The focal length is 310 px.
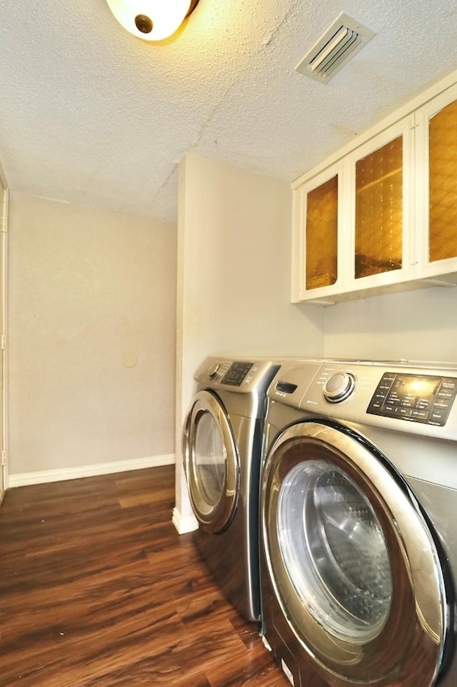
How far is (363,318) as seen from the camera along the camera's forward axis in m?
2.04

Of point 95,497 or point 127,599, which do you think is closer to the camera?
point 127,599

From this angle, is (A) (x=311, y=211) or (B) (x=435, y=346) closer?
(B) (x=435, y=346)

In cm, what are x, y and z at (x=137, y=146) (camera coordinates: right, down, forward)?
(-52, -112, 183)

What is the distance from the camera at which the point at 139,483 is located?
2413mm

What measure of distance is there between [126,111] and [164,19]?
0.57 m

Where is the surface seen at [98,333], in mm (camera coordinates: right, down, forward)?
(-1096, -82, 2641)

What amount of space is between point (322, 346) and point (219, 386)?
1.25m

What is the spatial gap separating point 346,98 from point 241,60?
53cm

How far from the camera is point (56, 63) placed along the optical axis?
130cm

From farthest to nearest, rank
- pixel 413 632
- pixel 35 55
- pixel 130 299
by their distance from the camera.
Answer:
pixel 130 299 → pixel 35 55 → pixel 413 632

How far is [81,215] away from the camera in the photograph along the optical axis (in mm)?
2593

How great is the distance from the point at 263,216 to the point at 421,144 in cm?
94

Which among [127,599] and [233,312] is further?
[233,312]

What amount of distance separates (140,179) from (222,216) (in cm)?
71

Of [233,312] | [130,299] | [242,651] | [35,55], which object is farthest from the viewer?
[130,299]

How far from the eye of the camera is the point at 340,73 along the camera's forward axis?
1.32 m

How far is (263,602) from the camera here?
1033 millimetres

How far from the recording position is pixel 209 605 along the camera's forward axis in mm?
1264

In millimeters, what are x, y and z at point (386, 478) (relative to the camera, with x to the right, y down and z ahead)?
(333, 285, 636)

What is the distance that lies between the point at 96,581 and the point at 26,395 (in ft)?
5.03

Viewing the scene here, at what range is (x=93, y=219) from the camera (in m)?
2.63

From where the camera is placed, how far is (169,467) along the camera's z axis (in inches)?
109
